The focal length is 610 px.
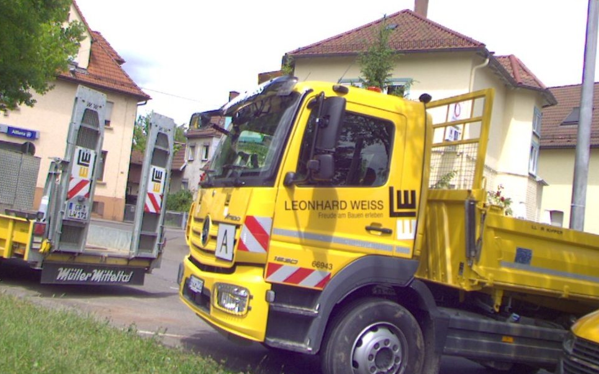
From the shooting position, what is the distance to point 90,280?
8.92 meters

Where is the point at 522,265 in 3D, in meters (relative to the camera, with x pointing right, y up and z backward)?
(2.13, -0.72, -5.84)

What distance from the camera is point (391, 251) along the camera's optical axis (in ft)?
17.5

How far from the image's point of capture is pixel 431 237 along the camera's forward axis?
6.37 m

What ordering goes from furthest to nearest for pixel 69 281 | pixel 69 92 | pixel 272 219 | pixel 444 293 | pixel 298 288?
pixel 69 92 > pixel 69 281 > pixel 444 293 > pixel 298 288 > pixel 272 219

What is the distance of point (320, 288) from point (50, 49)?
17951mm

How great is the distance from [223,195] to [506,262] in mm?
2786

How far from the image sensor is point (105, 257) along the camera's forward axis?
9047mm

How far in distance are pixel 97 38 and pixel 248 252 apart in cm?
4045

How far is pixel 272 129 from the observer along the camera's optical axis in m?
7.15

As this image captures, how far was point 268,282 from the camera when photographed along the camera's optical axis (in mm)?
5032

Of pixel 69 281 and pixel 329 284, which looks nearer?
pixel 329 284

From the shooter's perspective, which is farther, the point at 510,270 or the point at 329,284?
the point at 510,270

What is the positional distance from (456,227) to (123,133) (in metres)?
34.2

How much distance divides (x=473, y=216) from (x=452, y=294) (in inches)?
38.9

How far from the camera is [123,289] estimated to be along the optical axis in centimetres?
1046

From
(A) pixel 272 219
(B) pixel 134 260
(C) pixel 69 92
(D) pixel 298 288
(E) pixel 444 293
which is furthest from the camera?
(C) pixel 69 92

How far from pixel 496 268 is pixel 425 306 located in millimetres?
741

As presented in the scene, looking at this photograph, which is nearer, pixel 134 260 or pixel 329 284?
pixel 329 284

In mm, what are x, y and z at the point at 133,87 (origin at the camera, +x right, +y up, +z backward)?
(-10352, 5941, -38007)

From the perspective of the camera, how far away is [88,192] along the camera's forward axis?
867cm

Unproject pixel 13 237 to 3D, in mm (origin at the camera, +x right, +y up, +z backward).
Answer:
(-4024, -693, -8550)

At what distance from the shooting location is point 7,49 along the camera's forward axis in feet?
45.2
